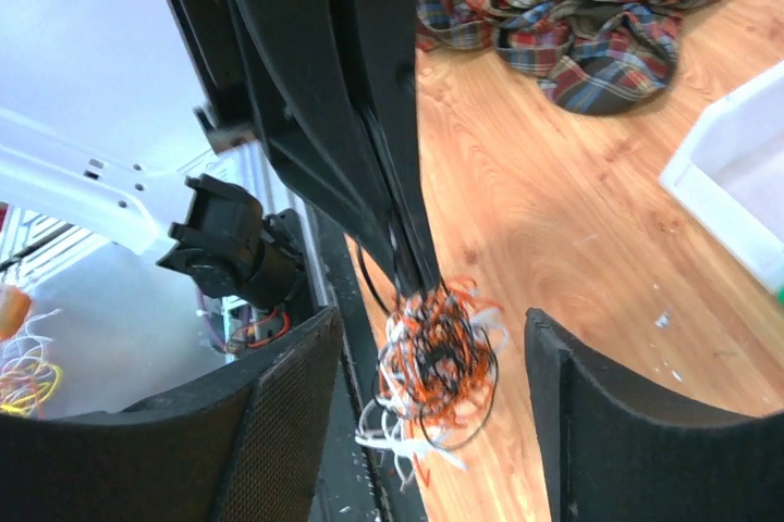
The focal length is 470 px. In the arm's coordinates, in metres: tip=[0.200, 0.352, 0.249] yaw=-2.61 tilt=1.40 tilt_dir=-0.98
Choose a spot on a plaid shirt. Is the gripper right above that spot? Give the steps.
Plaid shirt: at (597, 48)
Where the gripper would land: (559, 437)
Offset right in the image ≈ 0.084 m
Offset up in the image ≈ 0.358 m
Image right, in the arm's axes = (cos(yaw), sin(yaw)) = (cos(-2.61), sin(-2.61)) = (-0.862, -0.507)
Image up, in the arm's axes = (-sin(yaw), cos(yaw)) = (0.507, -0.862)
Move = offset right × image right + offset up × image up = 0.084 × (-0.862, -0.507) + 0.358 × (0.507, -0.862) = (0.109, -0.351) m
Goal = tip + move = (0.200, 0.352) + (0.109, -0.351) = (0.309, 0.001) m
Distance to move = √(0.109² + (-0.351)²) = 0.368 m
Lined up (within 0.02 m)? 0.368 ≥ 0.02, so no
